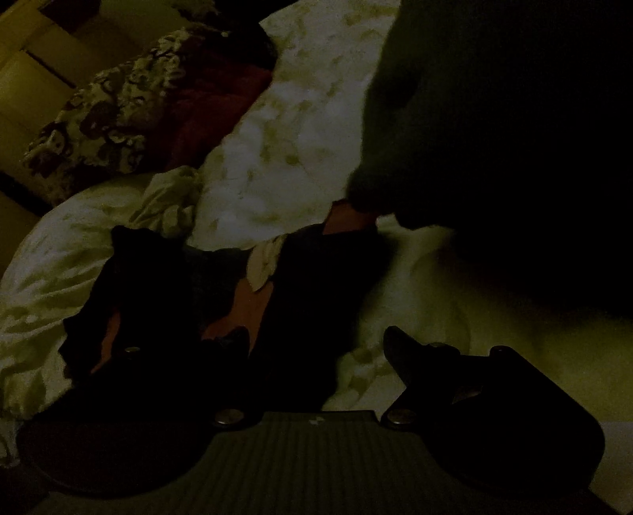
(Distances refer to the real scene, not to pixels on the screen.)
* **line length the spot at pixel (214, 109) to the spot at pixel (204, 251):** 350 millimetres.
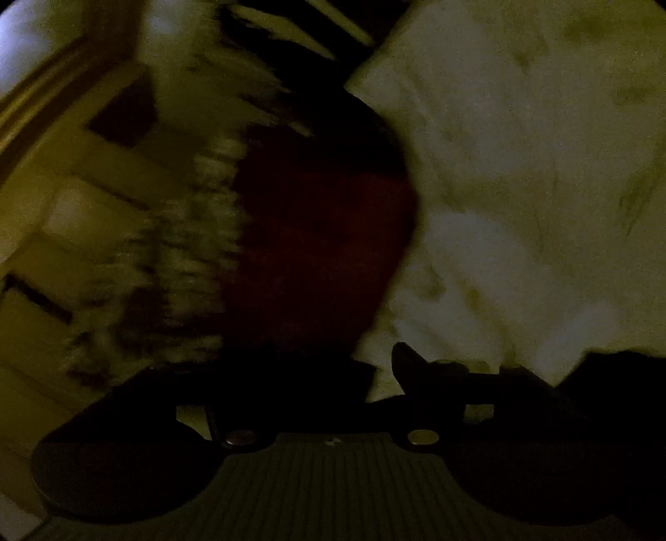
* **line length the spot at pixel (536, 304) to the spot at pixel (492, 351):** 36 millimetres.
